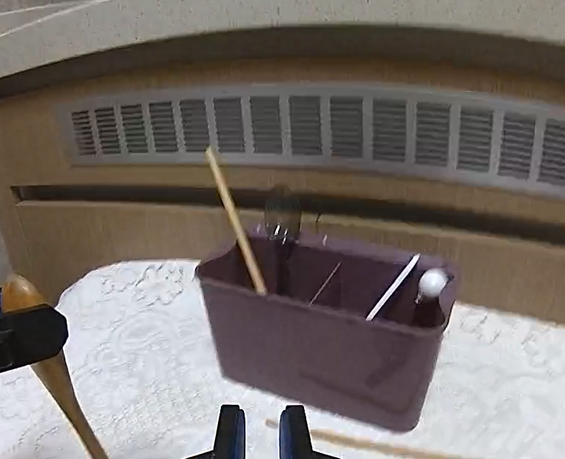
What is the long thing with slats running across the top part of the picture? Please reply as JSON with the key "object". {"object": "vent grille"}
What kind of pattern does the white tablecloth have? The white tablecloth has a lacy, floral-looking pattern.
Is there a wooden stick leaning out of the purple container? Yes, there is.
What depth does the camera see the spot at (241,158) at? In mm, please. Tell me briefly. About 431mm.
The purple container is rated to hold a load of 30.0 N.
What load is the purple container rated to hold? The purple container is rated to hold 30.0 N.
